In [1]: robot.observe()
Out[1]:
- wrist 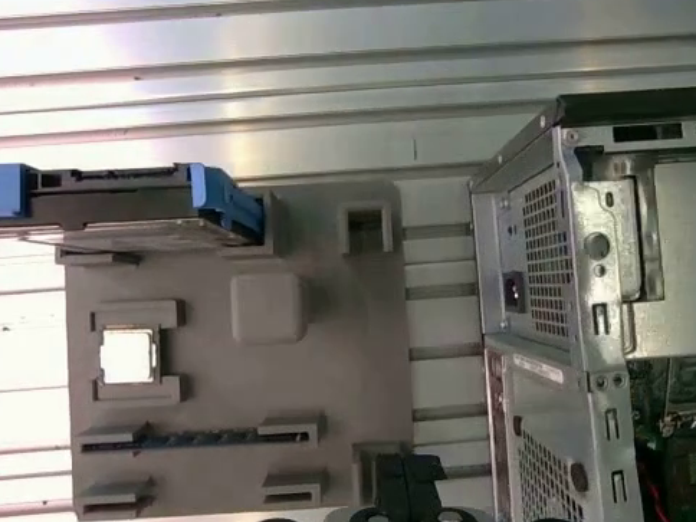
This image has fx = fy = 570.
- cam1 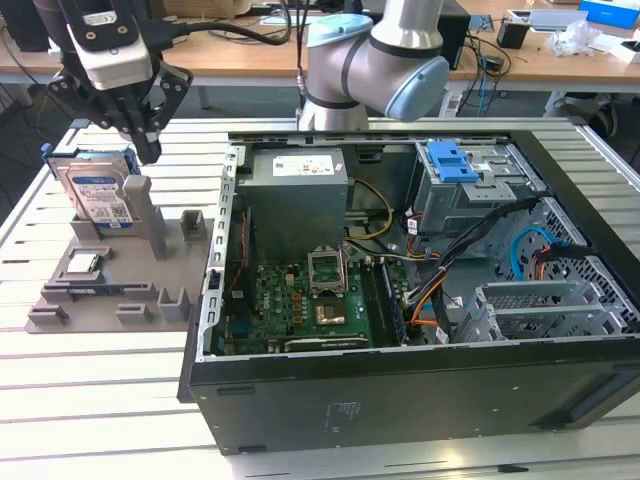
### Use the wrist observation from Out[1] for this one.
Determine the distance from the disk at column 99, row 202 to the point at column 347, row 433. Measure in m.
Approx. 0.216 metres.

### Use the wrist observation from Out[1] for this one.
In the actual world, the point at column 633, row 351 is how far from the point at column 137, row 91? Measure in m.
Approx. 0.337 metres.

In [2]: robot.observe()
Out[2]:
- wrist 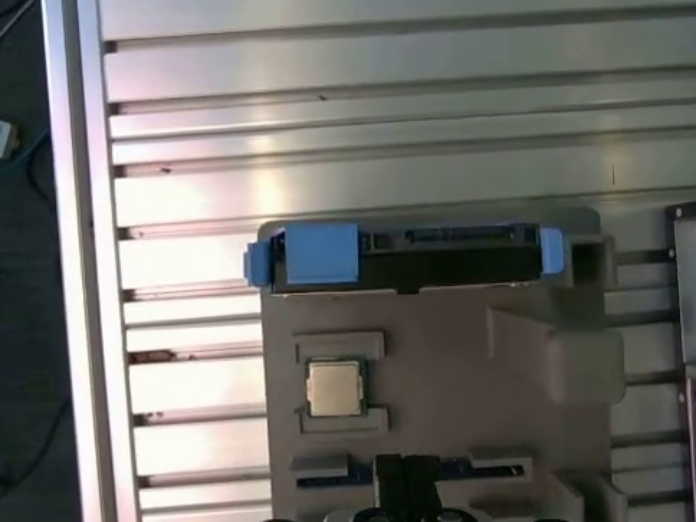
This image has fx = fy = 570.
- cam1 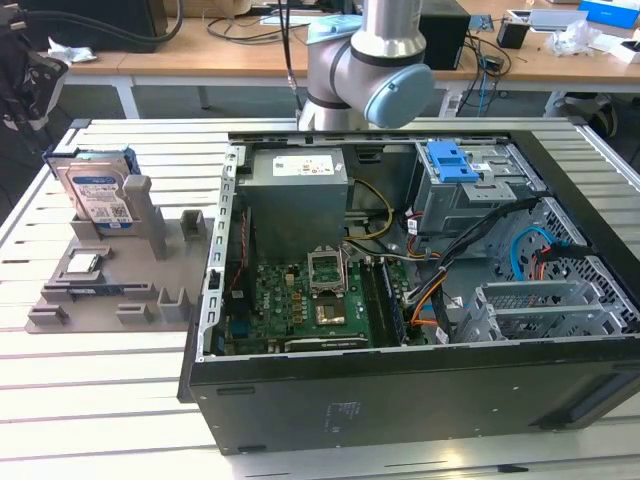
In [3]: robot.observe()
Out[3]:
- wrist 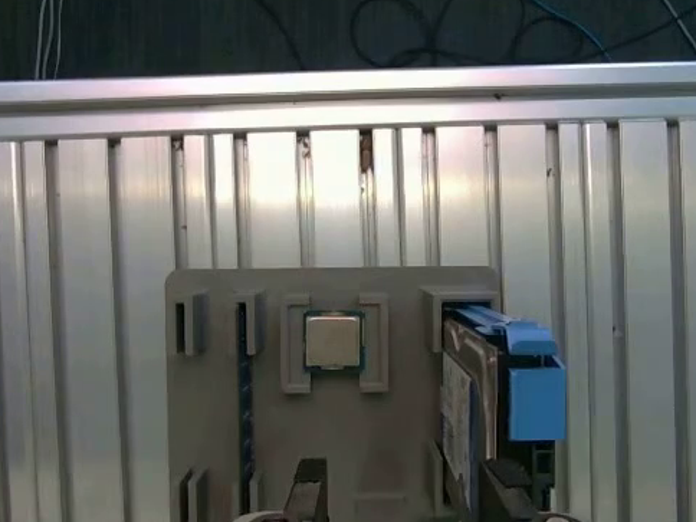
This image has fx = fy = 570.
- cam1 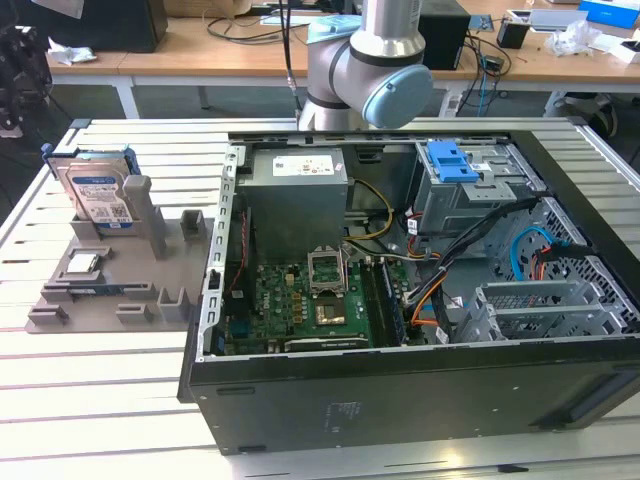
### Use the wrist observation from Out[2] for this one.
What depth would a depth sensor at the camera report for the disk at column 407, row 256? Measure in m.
Approx. 0.210 metres.

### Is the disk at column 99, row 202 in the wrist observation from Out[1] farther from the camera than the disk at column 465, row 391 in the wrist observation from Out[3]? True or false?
False.

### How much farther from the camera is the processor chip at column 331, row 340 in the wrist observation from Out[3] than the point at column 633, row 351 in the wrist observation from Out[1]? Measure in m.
0.128 metres.

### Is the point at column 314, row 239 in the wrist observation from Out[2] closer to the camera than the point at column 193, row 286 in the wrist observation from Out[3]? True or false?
True.

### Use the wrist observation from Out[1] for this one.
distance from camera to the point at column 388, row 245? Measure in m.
Approx. 0.330 metres.

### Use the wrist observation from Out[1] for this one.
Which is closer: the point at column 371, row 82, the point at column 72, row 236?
The point at column 72, row 236.

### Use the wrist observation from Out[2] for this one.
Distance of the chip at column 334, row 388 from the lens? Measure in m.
Approx. 0.345 metres.

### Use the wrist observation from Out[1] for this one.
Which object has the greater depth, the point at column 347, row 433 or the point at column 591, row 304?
The point at column 347, row 433.

